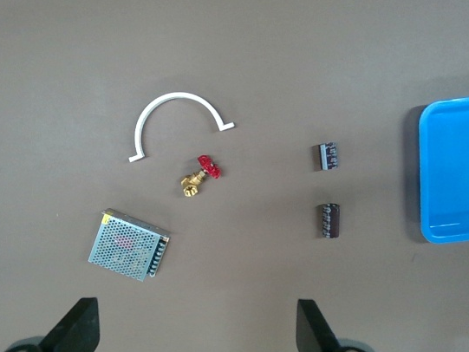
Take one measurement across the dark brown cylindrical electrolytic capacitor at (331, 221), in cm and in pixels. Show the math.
Actual size: about 6.4 cm
Edges: (331, 204), (331, 237)
Size in pixels = 237 - 204 = 33 px
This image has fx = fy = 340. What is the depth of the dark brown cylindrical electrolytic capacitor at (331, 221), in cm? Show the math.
Distance from the camera = focal length * actual size / size in pixels = 340 * 6.4 / 33 = 65.9 cm
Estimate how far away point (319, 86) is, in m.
0.61
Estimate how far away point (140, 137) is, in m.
0.61
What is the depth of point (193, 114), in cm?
61.7
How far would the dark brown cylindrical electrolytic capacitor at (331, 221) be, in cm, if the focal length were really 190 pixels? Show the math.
Distance from the camera = focal length * actual size / size in pixels = 190 * 6.4 / 33 = 36.8 cm
